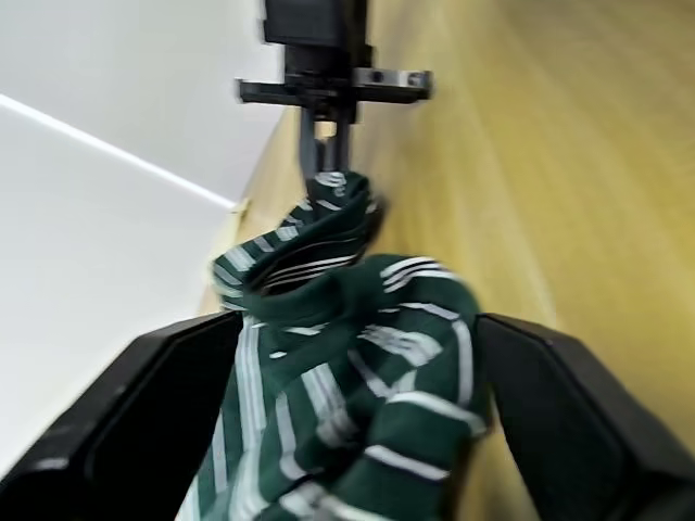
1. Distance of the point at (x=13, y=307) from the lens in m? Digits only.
0.576
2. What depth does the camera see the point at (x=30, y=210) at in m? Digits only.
0.662
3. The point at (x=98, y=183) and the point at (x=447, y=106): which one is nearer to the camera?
point at (x=447, y=106)
